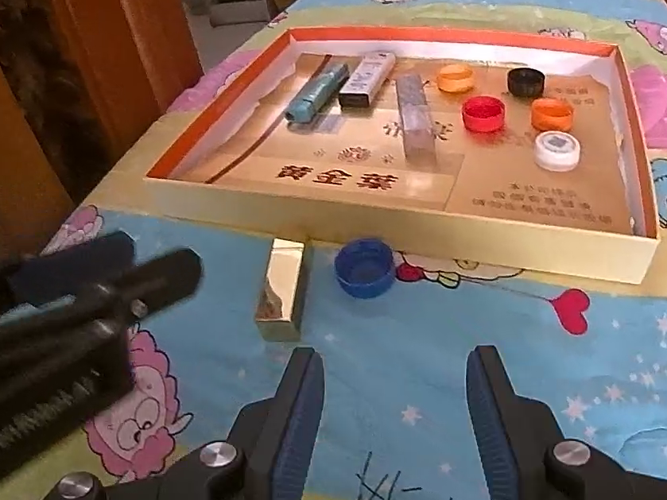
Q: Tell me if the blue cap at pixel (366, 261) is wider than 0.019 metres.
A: Yes.
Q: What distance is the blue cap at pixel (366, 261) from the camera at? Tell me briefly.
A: It's about 0.252 metres away.
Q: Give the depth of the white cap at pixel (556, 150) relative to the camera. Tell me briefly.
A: The camera is 0.289 metres from the white cap at pixel (556, 150).
